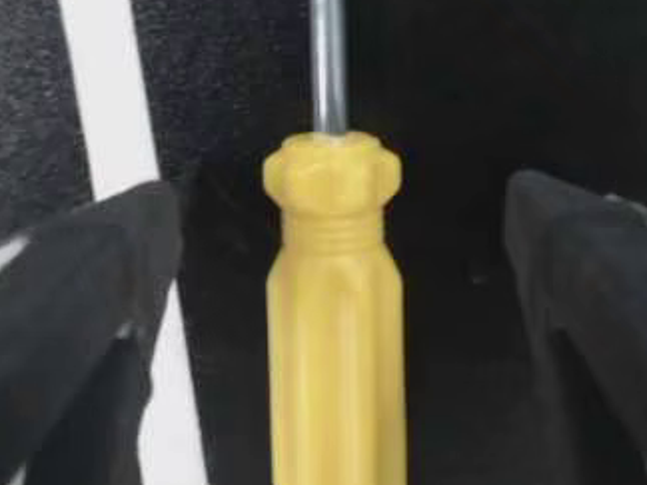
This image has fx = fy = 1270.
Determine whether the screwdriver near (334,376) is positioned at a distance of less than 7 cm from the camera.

nope

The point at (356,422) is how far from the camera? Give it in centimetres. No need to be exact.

around 14 cm

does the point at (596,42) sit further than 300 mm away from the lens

nope

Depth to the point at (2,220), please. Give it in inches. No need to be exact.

around 6 in

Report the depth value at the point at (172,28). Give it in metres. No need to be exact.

around 0.15 m

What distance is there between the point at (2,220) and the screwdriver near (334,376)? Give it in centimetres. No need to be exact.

around 5 cm

